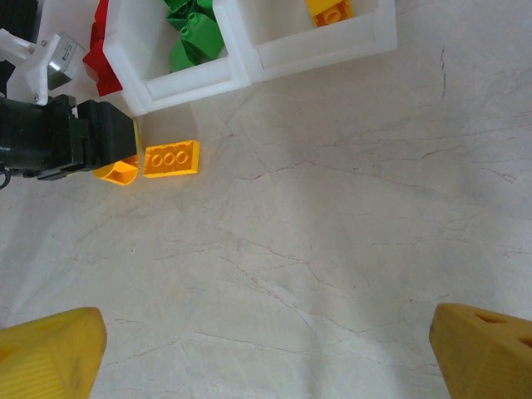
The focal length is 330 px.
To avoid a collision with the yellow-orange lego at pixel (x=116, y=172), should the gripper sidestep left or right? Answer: Right
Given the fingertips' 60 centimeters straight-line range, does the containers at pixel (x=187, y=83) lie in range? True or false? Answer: True
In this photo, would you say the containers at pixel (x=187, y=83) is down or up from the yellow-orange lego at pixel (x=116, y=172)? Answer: Up
